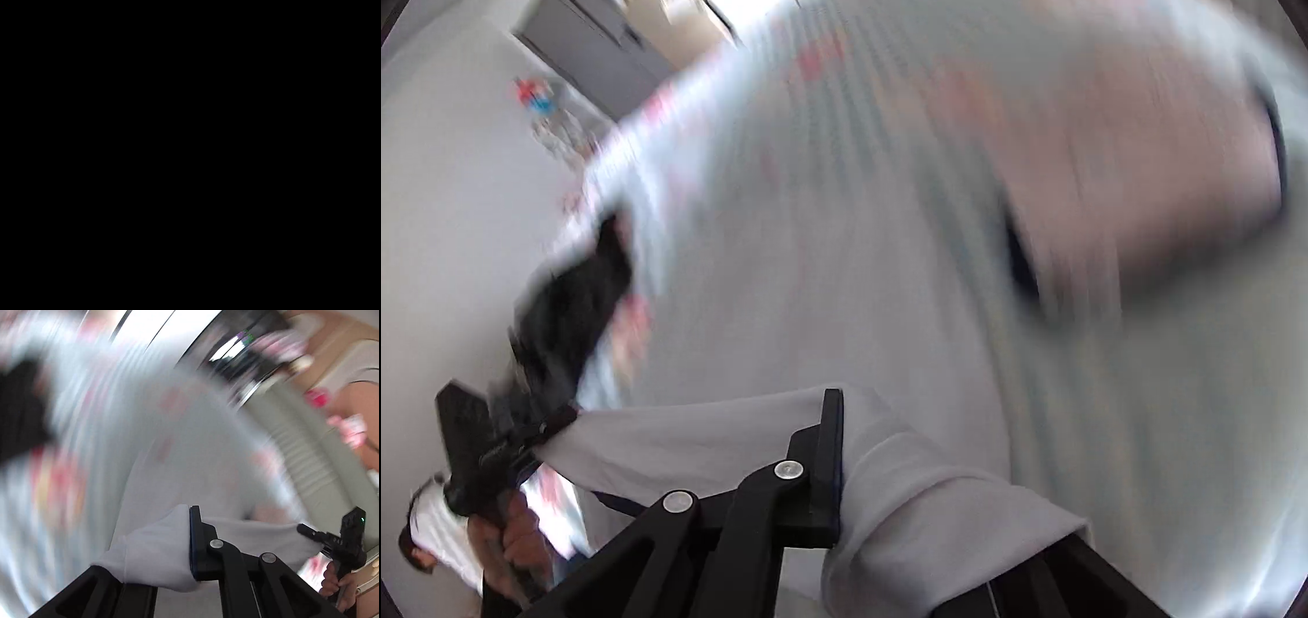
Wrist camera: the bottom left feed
What distance separates the garment at (142, 428) from the camera? (in cm) Answer: Roughly 49.6 cm.
What distance separates pixel (52, 395) from the camera? (in cm) Answer: Roughly 32.5 cm.
What distance separates pixel (279, 366) from the camera? (in cm) Answer: Roughly 124.9 cm.
What distance separates pixel (168, 411) from the camera? (in cm) Answer: Roughly 66.8 cm.
What distance separates pixel (59, 495) from the camera? (in cm) Answer: Roughly 22.7 cm.
What distance separates pixel (184, 567) from the camera? (in cm) Answer: Roughly 6.4 cm.
Please tell me the depth of pixel (134, 337) as seen from the camera. (in cm) Answer: The depth is 134.6 cm.
Camera-to-pixel (165, 332) range? (in cm) Answer: Its depth is about 136.3 cm.
